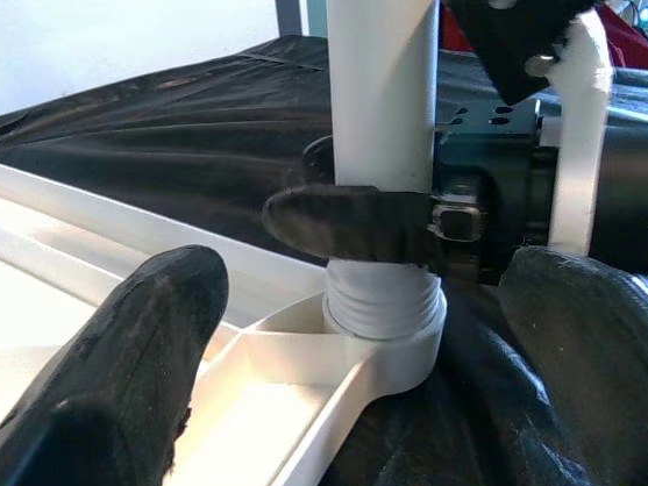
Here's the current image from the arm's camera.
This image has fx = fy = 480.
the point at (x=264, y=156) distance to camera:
404 mm
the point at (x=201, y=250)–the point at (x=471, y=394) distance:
152 mm
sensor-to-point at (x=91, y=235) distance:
306 mm
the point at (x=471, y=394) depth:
200 mm
